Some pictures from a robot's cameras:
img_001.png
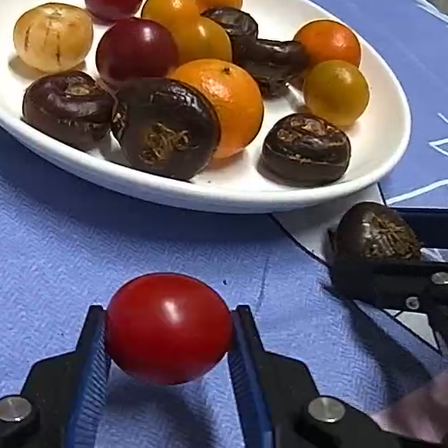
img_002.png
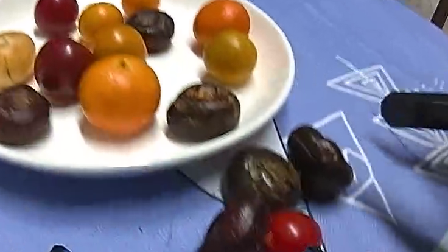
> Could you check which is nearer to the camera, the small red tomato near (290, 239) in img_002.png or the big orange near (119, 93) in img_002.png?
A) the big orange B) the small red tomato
B) the small red tomato
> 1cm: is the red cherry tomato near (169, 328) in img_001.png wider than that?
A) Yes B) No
A) Yes
